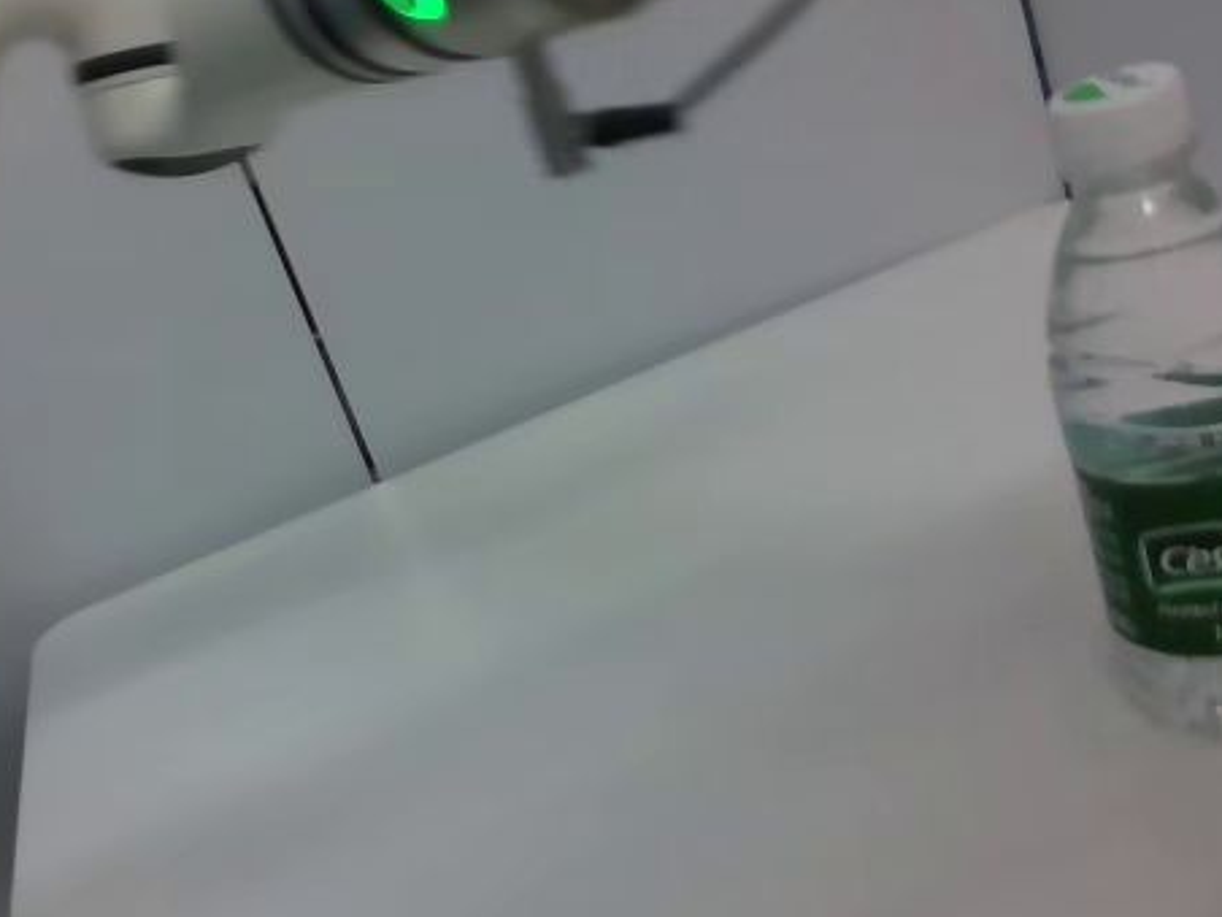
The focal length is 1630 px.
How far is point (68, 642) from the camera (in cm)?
81.8
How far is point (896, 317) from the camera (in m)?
0.816
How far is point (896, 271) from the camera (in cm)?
87.6
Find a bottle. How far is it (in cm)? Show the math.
Pixel: (1166, 434)
Edge pixels: (1153, 63), (1153, 718)
Apparent span = 718 - 63 = 655 px
Real span ~ 18.1 cm
Distance = focal length * real span / apparent span = 1630 * 18.1 / 655 = 45.0 cm
